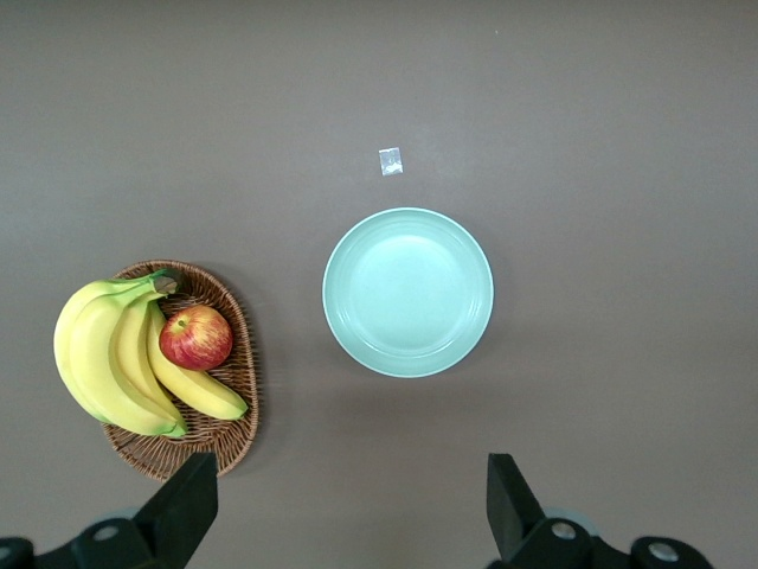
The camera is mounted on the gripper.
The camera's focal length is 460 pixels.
Which half, top or bottom, does the brown wicker basket at pixel x=231, y=311 occupy after the frame is given a three-quarter turn anticlockwise?
(A) bottom
(B) top
(B)
In an unaltered print of this photo, which half, right or left, should you tell a friend to check for the part of the brown wicker basket at pixel x=231, y=311?
(A) left
(B) right
(A)
